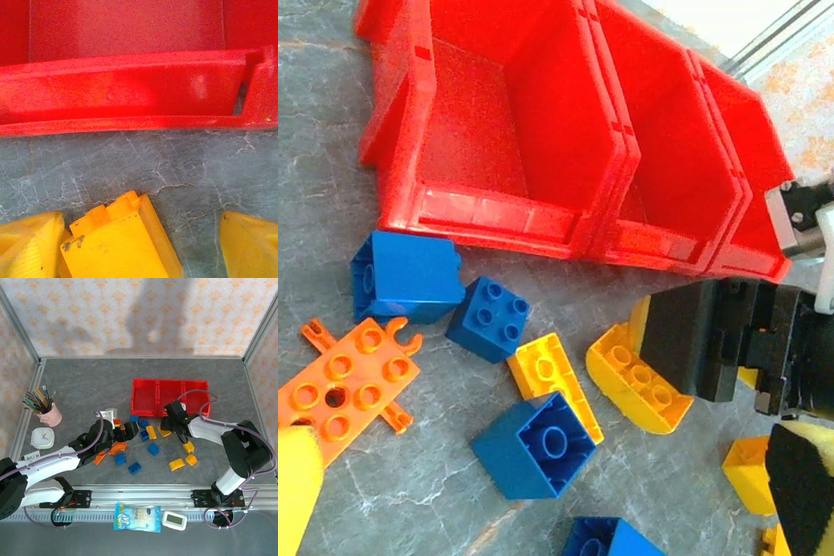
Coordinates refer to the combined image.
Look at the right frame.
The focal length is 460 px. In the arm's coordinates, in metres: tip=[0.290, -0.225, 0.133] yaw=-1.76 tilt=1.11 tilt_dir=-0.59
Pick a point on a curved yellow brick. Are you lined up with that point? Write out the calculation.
Curved yellow brick: pixel (634, 371)
Where the gripper would land, going straight down: (354, 489)
Error right in the picture ≈ 0.143 m
Error up in the picture ≈ 0.070 m
Picture right, in the arm's axes = (cos(yaw), sin(yaw)) = (cos(-1.76), sin(-1.76)) = (-0.188, -0.982)
Picture up, in the arm's axes = (-sin(yaw), cos(yaw)) = (0.982, -0.188)
Move = error right · picture right + error up · picture up = 0.143 · (-0.188, -0.982) + 0.070 · (0.982, -0.188) = (0.042, -0.154) m
Goal = tip + move = (0.290, -0.225) + (0.042, -0.154) = (0.332, -0.379) m
Distance to move = √(0.042² + (-0.154)²) = 0.160 m
Lined up (within 0.02 m)? 0.160 ≥ 0.02, so no
